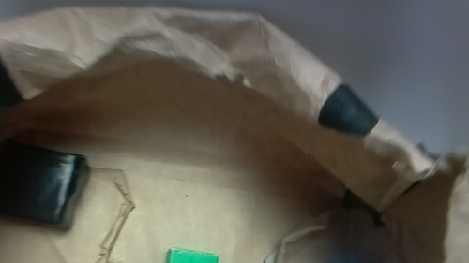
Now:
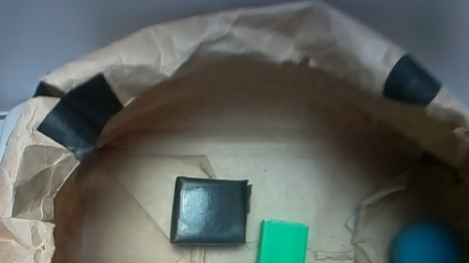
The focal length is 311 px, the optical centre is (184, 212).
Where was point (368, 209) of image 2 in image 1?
[288, 246]
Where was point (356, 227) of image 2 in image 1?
out of view
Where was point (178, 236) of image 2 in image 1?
moved
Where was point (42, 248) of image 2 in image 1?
out of view
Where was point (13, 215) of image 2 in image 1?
out of view
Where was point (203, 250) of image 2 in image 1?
out of view
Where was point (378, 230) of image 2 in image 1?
out of view
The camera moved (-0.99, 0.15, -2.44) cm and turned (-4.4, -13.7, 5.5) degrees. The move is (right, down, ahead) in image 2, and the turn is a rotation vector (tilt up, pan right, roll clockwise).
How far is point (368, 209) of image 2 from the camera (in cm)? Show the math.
Match in image 1: (288, 246)
Lens distortion: too large to triangulate
Depth ≈ 19.8 cm
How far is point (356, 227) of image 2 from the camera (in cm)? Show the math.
Match in image 1: out of view, so can't triangulate
Depth ≈ 19.8 cm
